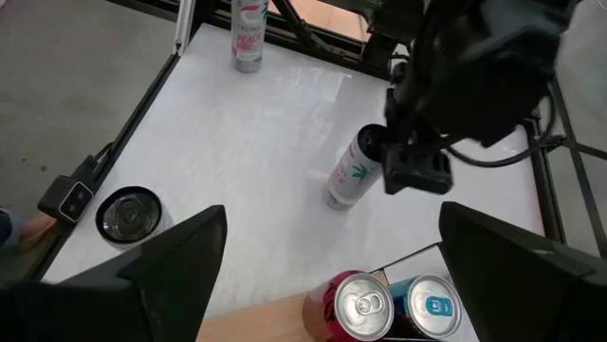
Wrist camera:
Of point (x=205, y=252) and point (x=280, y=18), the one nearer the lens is point (x=205, y=252).
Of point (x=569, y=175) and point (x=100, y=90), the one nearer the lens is point (x=100, y=90).
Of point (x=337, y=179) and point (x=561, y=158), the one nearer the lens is point (x=337, y=179).
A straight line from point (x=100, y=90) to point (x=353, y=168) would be 59.3 inches long.
